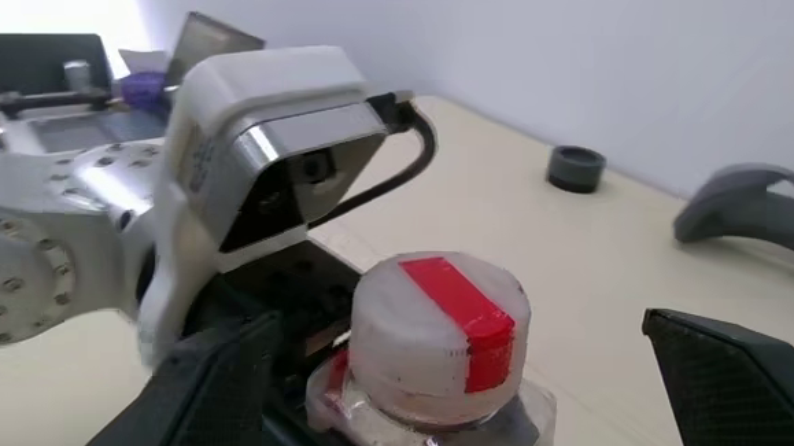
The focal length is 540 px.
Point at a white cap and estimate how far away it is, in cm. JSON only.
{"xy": [440, 319], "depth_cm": 10.2}
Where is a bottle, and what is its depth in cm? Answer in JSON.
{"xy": [425, 390], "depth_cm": 10.2}
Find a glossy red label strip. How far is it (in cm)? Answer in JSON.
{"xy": [487, 325], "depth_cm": 10.1}
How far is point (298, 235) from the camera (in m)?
0.169
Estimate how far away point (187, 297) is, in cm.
15.6
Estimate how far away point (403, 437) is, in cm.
11.0
